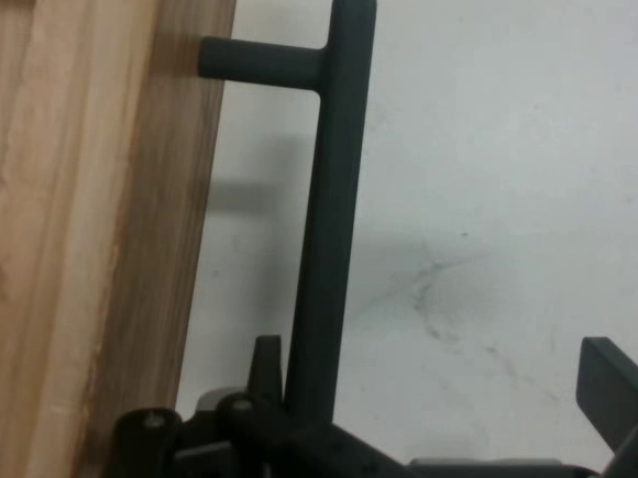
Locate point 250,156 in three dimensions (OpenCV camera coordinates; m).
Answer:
(-0.030, -0.036, 0.288)

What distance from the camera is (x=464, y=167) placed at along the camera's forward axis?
0.288 meters

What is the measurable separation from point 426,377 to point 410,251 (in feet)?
0.171

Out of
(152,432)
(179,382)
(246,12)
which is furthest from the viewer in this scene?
(246,12)

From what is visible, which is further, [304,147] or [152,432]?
[304,147]

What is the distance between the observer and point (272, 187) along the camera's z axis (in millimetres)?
286

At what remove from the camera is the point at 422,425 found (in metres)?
0.267

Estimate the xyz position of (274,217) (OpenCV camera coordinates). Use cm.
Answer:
(-1.9, -0.9, 28.3)

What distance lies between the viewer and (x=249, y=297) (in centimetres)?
27.6

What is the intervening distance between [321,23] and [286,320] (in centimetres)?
13.4

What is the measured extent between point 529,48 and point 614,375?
189 mm

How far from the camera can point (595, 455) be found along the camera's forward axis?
26.7 cm

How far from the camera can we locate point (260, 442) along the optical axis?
0.381ft

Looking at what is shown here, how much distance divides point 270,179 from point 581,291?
13.9 cm

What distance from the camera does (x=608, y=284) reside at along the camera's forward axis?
28.1 cm

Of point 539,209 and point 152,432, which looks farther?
point 539,209

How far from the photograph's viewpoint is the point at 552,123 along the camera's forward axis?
293 mm

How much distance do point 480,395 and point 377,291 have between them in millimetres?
58

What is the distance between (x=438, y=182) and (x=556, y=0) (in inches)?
4.03

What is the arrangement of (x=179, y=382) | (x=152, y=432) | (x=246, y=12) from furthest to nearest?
(x=246, y=12), (x=179, y=382), (x=152, y=432)

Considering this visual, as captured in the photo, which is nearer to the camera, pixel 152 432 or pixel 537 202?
pixel 152 432

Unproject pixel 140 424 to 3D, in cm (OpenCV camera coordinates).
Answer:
(-3.2, 3.3, 12.0)

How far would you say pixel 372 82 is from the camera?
0.966ft
